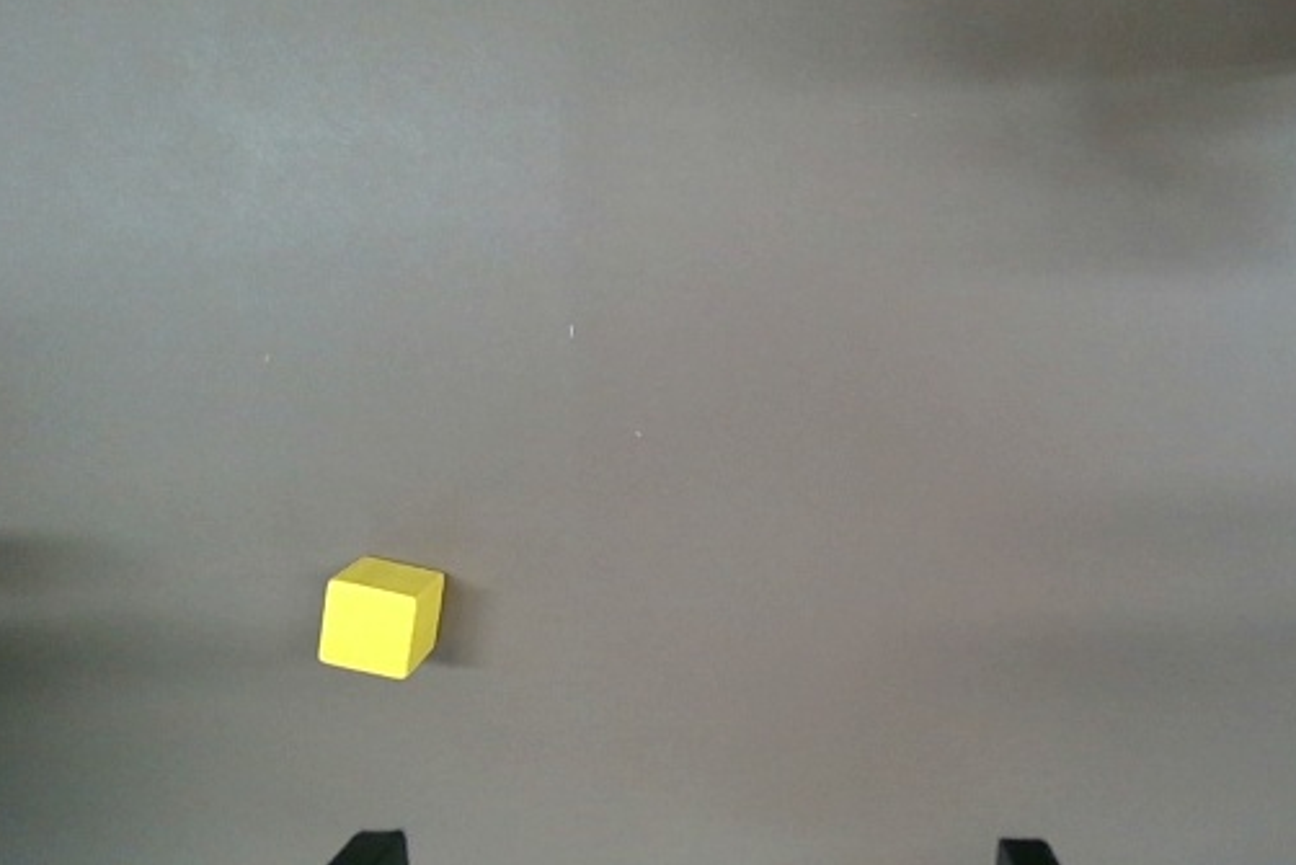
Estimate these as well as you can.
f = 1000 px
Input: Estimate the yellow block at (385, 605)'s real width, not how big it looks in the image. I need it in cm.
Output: I'd say 6.1 cm.
